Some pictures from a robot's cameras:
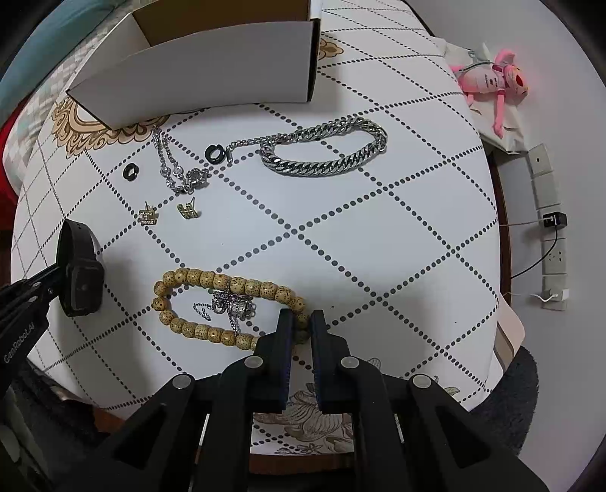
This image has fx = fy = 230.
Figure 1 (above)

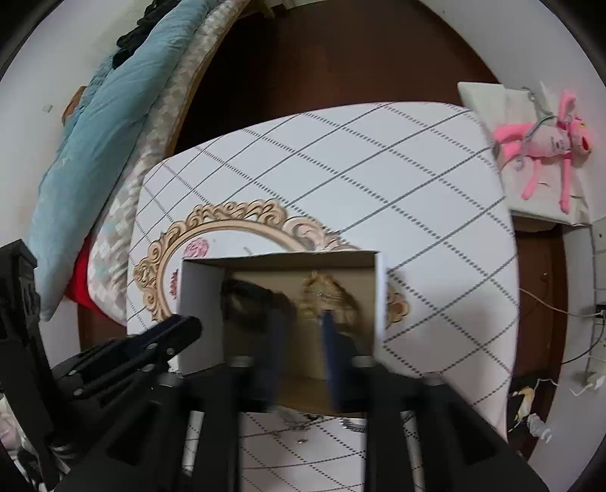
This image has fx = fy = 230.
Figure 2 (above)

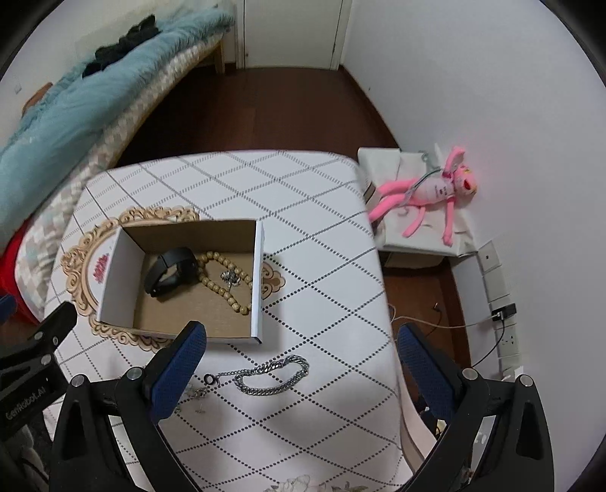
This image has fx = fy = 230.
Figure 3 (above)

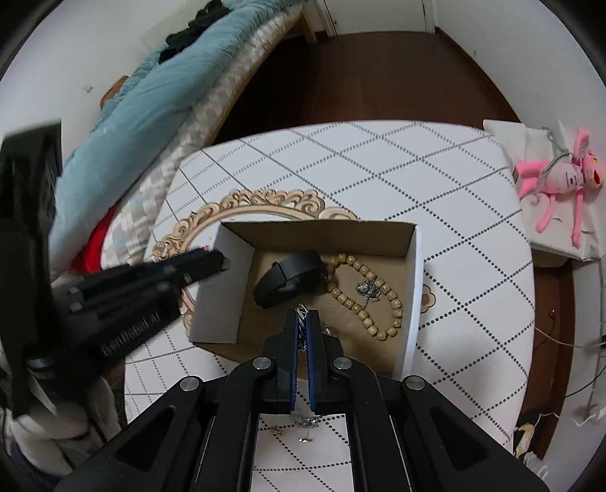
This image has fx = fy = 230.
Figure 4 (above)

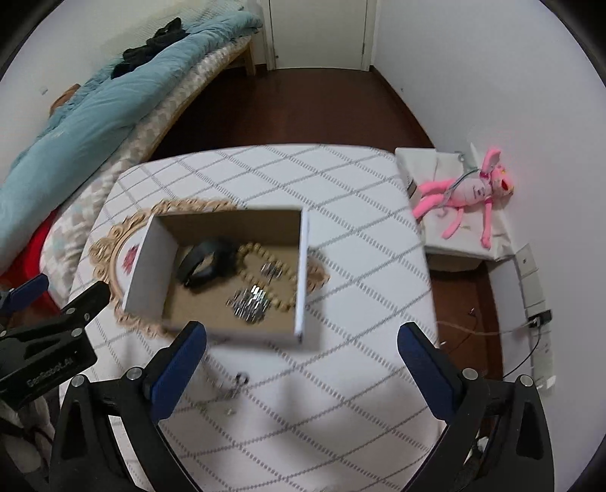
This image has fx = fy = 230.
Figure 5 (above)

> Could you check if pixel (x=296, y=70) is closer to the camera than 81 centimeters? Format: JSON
{"answer": false}
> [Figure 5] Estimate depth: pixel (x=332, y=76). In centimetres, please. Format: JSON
{"answer_cm": 149.6}
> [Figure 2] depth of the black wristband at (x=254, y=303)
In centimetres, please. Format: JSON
{"answer_cm": 23.2}
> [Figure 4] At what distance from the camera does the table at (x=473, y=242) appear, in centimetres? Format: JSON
{"answer_cm": 19.0}
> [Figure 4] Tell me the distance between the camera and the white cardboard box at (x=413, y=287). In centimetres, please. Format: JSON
{"answer_cm": 14.0}
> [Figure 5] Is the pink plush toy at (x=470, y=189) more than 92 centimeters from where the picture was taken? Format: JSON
{"answer": false}
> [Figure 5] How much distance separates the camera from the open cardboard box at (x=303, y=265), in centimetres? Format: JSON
{"answer_cm": 19.3}
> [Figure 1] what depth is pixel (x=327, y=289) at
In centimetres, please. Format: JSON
{"answer_cm": 12.5}
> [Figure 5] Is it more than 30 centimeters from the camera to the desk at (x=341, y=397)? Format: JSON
{"answer": false}
